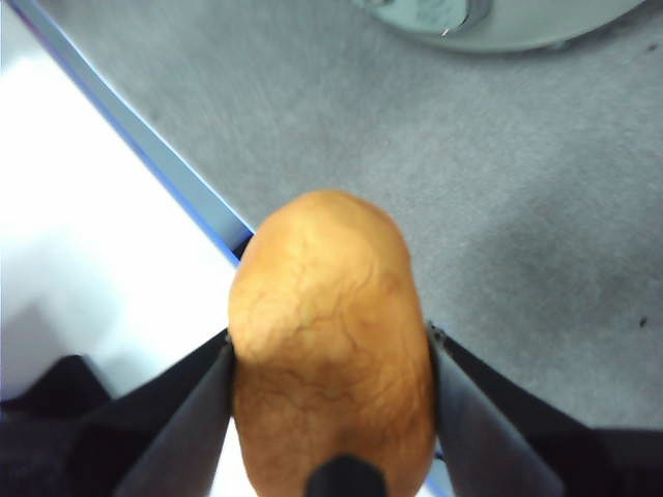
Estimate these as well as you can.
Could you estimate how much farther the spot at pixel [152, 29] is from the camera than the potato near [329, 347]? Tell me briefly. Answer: Estimated 25.5 cm.
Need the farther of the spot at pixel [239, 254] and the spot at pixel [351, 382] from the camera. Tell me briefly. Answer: The spot at pixel [239, 254].
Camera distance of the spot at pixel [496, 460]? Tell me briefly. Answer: About 8.9 cm from the camera.
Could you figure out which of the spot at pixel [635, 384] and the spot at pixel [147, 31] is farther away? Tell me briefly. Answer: It would be the spot at pixel [147, 31].
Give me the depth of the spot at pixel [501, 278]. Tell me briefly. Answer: Roughly 29.4 cm.
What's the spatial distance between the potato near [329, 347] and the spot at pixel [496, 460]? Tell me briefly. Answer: About 3.9 cm apart.
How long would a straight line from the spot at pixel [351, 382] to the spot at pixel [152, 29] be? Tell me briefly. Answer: Roughly 35.3 cm in a straight line.
